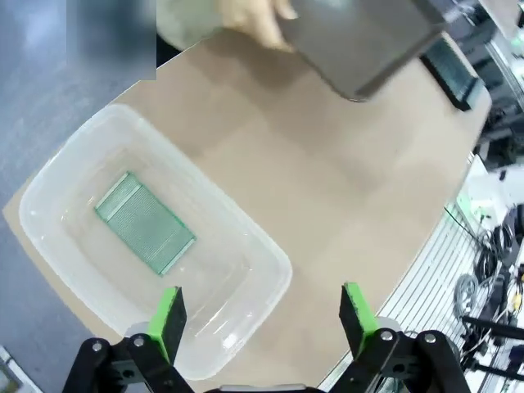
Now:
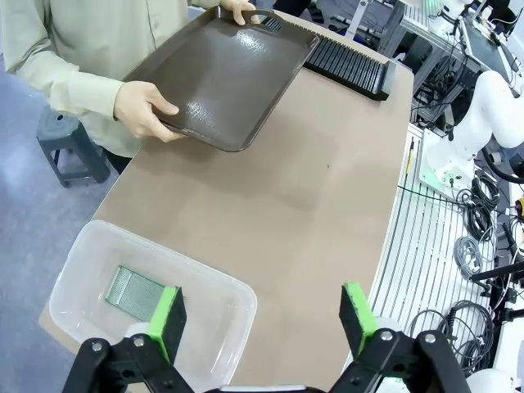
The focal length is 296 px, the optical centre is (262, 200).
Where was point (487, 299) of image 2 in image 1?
[463, 341]
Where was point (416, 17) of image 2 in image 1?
[501, 48]
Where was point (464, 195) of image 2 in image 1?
[485, 235]
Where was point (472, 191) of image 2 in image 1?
[492, 234]
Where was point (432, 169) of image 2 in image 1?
[470, 197]
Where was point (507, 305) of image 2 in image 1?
[476, 356]
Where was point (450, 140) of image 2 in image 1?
[500, 179]
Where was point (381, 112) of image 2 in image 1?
[456, 121]
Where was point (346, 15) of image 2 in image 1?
hidden
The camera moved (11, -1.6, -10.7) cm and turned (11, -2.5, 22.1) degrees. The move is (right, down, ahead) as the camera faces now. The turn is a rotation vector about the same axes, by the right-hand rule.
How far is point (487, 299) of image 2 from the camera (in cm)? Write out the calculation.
In image 1: (463, 341)
Lens distortion: too large to triangulate
Depth ≈ 75.0 cm
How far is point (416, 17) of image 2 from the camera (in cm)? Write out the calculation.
In image 1: (501, 48)
Lens distortion: too large to triangulate
Depth ≈ 138.8 cm
